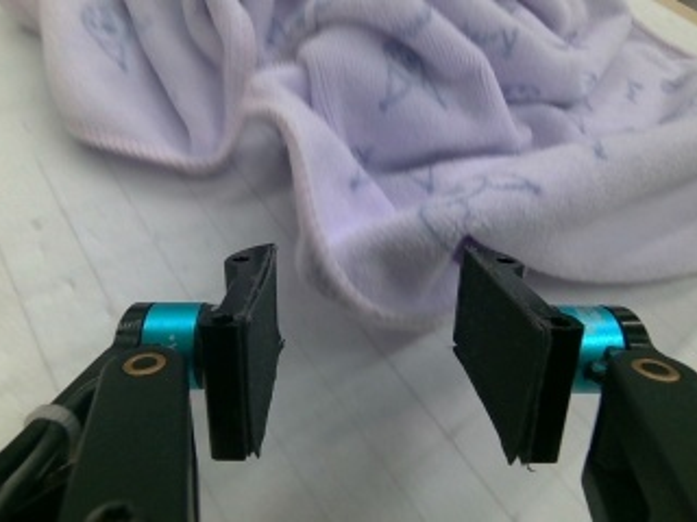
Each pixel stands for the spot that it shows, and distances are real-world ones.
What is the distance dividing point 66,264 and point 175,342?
77 millimetres

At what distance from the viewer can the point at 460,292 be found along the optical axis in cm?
10.5

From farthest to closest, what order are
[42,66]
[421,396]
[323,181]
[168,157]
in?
[42,66] > [168,157] > [421,396] > [323,181]

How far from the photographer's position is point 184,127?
0.559 ft

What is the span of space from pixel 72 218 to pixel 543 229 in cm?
14.1

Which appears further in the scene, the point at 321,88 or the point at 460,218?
the point at 321,88

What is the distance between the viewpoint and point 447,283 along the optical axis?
4.92 inches

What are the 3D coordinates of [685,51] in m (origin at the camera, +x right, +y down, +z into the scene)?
(0.229, -0.144, 0.334)

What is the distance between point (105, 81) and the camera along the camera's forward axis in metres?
0.16

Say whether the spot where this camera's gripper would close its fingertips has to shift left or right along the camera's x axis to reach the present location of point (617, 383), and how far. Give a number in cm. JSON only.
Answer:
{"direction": "right", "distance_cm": 3.4}

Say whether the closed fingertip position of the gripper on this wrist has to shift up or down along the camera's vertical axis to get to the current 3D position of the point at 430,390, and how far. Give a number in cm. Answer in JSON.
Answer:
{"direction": "down", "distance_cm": 3.0}

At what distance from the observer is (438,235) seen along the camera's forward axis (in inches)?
4.46

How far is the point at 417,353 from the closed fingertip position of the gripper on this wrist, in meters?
0.04

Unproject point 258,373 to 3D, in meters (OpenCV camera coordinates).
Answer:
(-0.016, 0.019, 0.080)

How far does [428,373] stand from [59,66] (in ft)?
0.51

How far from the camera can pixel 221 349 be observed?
7.4cm

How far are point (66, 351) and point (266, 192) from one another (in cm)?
8.2

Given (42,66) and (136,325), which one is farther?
(42,66)

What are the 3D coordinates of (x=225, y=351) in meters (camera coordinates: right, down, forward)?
(-0.019, 0.014, 0.074)

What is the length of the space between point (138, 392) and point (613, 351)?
0.07m

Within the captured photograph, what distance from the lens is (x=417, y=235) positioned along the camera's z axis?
111mm

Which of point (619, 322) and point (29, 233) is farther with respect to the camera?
point (29, 233)

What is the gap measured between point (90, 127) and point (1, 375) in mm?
83

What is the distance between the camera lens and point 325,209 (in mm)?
107

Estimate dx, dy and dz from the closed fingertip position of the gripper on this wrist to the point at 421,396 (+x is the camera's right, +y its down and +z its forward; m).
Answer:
(0.017, 0.031, 0.021)

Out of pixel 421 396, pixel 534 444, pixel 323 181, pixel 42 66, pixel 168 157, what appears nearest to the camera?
pixel 534 444

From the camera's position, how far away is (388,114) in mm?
148
